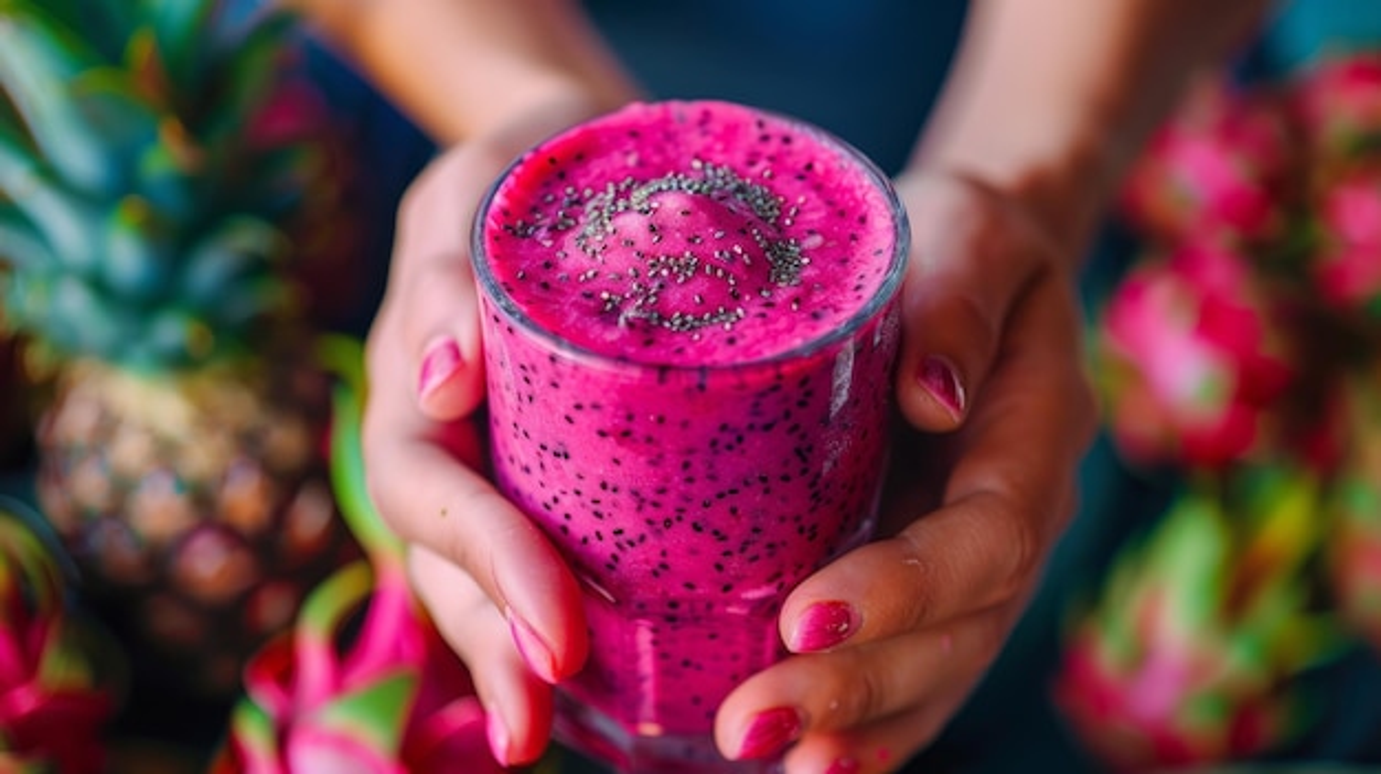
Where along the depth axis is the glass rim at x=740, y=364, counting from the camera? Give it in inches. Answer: Roughly 17.4 in.
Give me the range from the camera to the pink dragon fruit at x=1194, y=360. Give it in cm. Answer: Roughly 76.5 cm.
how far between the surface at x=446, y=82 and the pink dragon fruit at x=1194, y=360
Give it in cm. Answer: Roughly 28.5 cm.
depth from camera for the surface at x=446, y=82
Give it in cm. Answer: Roughly 72.6 cm.
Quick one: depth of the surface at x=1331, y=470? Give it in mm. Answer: Roughly 756 mm.
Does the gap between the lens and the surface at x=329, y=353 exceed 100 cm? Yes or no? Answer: No.
